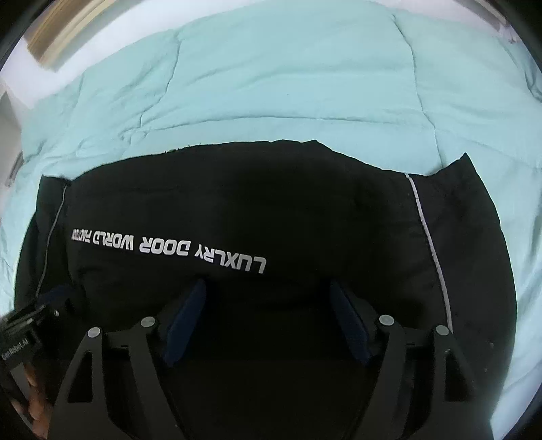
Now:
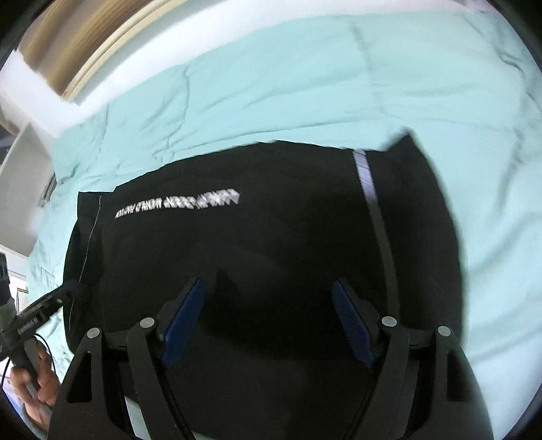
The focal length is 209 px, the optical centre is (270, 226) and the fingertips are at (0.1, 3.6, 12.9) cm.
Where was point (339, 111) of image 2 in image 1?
[378, 108]
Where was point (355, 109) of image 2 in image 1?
[397, 109]
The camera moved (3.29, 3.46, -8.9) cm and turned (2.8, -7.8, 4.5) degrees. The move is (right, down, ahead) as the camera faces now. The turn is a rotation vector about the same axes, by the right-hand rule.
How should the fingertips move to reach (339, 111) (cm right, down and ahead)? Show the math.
In image 1: (378, 108)
Lens distortion: too large to triangulate
Depth ~ 25.8 cm
Right of the camera ~ 9.9 cm
Down from the camera ~ -16.7 cm
Offset = (right, down, depth) - fingertips = (9.9, -16.7, 25.8) - (0.1, 3.6, 12.9) = (9.8, -20.3, 12.9) cm
Between the fingers? no
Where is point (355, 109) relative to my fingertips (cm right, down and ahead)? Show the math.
In image 1: (397, 109)
Lens distortion: too large to triangulate
Depth ~ 25.0 cm
Right of the camera ~ 12.3 cm
Down from the camera ~ -17.0 cm
Offset = (right, down, depth) - fingertips = (12.3, -17.0, 25.0) - (0.1, 3.6, 12.9) = (12.2, -20.6, 12.1) cm
Between the fingers? no
